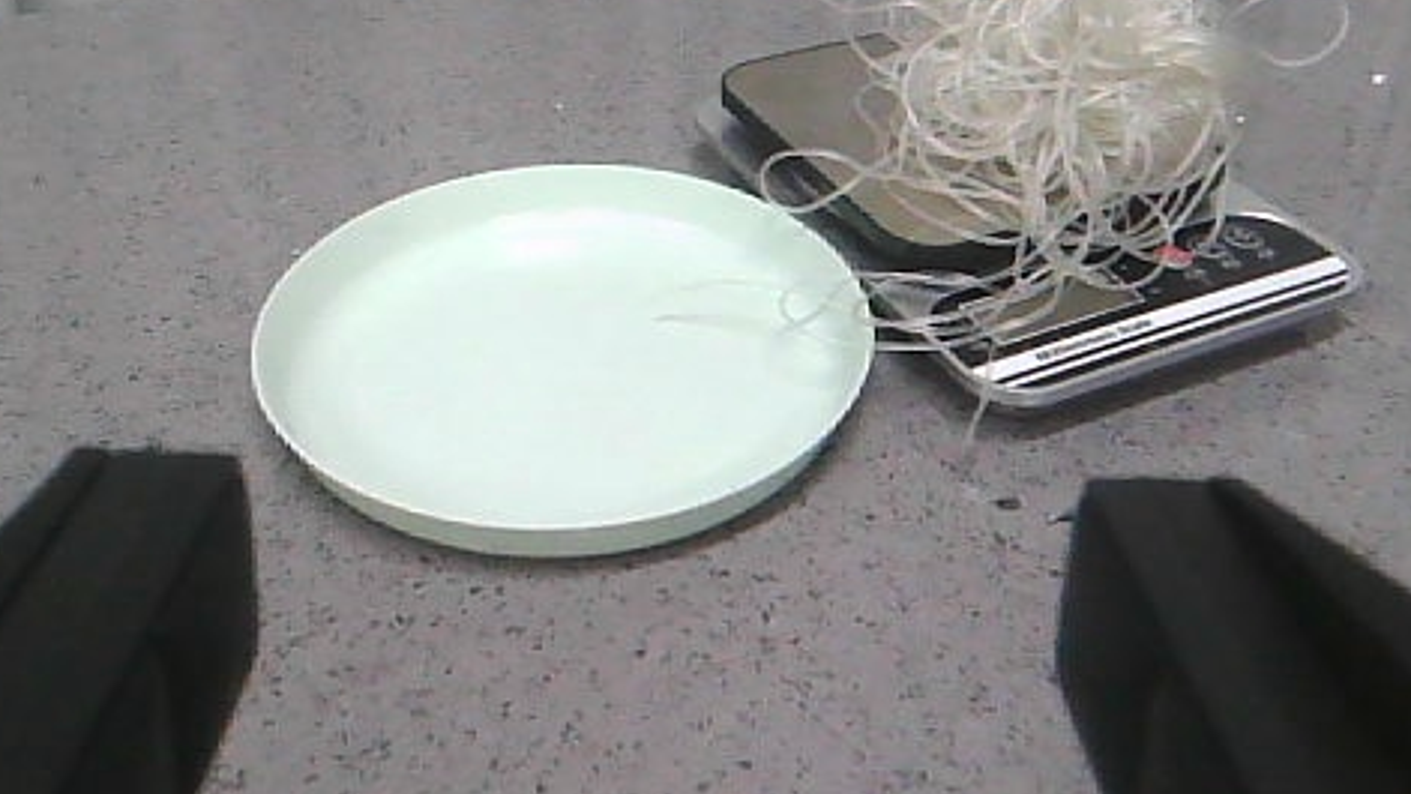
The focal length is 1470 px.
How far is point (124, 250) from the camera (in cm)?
52.1
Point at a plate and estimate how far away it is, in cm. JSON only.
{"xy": [537, 358], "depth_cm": 45.6}
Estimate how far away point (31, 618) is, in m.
0.087
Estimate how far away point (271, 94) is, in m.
0.630
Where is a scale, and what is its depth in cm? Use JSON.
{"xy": [1244, 283], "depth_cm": 46.2}
